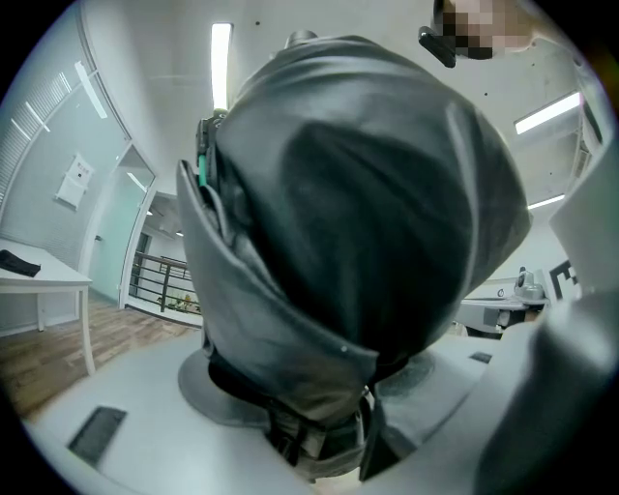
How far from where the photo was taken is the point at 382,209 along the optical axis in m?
0.064

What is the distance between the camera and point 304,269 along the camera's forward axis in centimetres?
8.2

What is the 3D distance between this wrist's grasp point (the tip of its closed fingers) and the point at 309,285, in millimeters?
42

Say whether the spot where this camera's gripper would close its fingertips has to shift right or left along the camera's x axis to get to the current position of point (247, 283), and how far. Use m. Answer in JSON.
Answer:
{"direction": "left", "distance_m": 0.040}

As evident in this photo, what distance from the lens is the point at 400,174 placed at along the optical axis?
2.22 inches

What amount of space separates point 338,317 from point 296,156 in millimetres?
94

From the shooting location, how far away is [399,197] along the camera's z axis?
6.1cm

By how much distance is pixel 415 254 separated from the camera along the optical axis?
0.064 m

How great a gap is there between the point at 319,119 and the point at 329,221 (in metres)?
0.055

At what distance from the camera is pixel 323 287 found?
0.080 metres

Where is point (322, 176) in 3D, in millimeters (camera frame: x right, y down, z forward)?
(7, -36, 71)

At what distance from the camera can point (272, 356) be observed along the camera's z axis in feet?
0.265

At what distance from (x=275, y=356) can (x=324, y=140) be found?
130mm

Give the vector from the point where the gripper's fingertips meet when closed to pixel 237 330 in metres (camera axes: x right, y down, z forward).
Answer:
(-0.057, 0.004, -0.023)

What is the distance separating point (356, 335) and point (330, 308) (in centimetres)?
2.4

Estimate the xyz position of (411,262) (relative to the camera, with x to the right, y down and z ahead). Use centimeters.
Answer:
(5.2, 0.8, 6.6)

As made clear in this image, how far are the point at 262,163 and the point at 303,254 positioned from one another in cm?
6.0

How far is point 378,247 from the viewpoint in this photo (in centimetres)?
7.0

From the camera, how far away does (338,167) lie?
0.067 meters

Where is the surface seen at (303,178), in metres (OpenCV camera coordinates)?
(-0.003, -0.037, 0.074)
